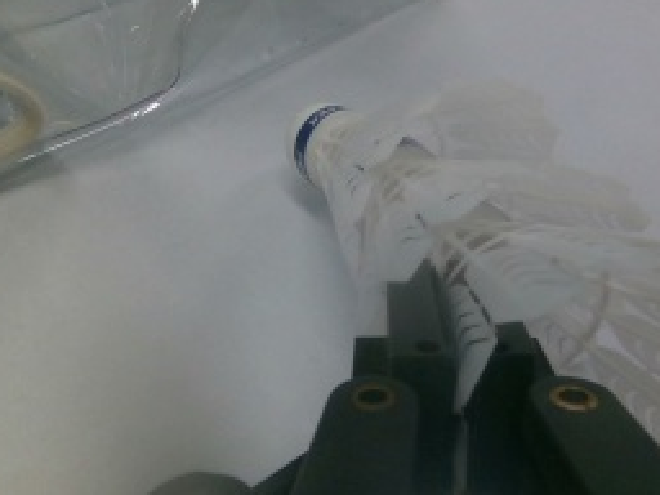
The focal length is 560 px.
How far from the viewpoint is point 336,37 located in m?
0.25

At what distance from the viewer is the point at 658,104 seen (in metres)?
0.19

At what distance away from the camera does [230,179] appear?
196 mm

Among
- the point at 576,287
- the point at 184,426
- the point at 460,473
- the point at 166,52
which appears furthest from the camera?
the point at 166,52

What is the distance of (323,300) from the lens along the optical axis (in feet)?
0.51

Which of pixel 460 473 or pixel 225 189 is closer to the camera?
pixel 460 473

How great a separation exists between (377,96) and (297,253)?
7.9 cm

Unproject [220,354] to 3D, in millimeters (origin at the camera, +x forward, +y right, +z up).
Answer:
(151, -29, -28)

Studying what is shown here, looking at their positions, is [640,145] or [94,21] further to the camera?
[94,21]

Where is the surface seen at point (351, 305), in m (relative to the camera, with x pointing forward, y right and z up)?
(0.153, 0.006, -0.016)

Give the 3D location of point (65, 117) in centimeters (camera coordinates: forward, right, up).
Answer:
(22.9, -10.1, 5.0)

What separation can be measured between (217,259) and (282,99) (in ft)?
0.26

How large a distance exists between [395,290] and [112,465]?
8.6 cm

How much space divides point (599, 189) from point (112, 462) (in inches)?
6.02

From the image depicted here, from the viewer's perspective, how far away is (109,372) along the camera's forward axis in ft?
0.50

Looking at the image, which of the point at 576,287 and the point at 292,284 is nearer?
the point at 576,287

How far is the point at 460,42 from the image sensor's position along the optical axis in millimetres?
230

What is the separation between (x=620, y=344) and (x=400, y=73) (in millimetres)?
145

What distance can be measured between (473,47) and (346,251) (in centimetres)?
12.0

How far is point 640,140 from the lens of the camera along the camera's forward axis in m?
0.18

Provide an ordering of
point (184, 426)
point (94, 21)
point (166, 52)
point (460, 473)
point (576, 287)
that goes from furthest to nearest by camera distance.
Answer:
point (94, 21)
point (166, 52)
point (184, 426)
point (576, 287)
point (460, 473)

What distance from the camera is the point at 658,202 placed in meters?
0.16

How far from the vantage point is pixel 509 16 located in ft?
0.78
